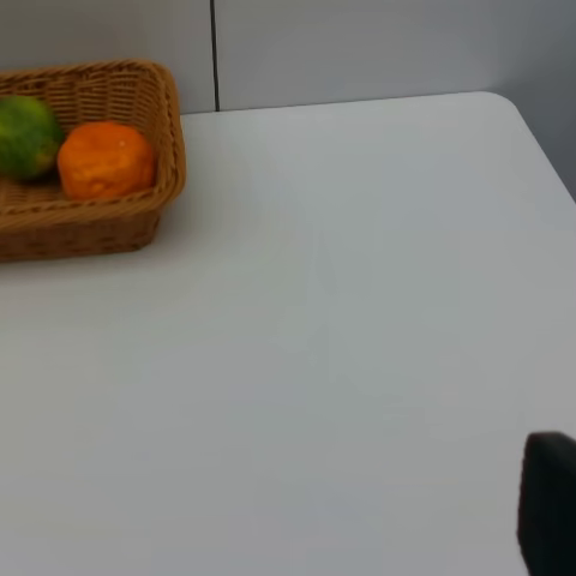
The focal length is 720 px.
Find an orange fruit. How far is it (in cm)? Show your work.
Position in the image: (106, 161)
Endpoints: (58, 163), (153, 157)
Span in the image = sqrt((153 - 58)^2 + (163 - 157)^2) = 95 px
Actual span ≈ 7.0 cm
Depth = focal length * actual span / span in the image = 720 * 7.0 / 95 = 53.1 cm
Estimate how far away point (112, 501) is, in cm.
40.7
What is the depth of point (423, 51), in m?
0.62
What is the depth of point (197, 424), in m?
0.44
